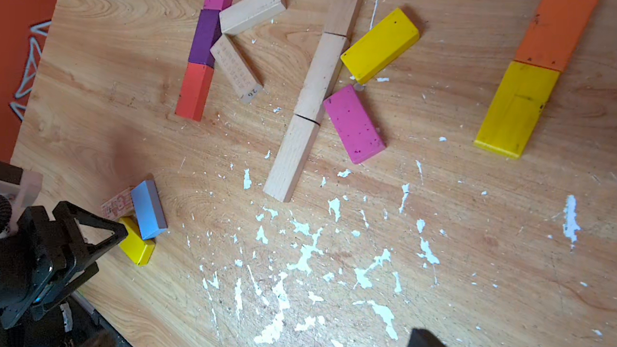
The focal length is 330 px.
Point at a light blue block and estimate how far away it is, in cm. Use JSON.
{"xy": [148, 210], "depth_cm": 38.7}
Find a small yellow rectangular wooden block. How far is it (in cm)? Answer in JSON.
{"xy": [139, 248], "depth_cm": 38.8}
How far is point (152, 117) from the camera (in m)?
0.423
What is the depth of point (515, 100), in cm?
22.8
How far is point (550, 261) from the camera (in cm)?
22.0
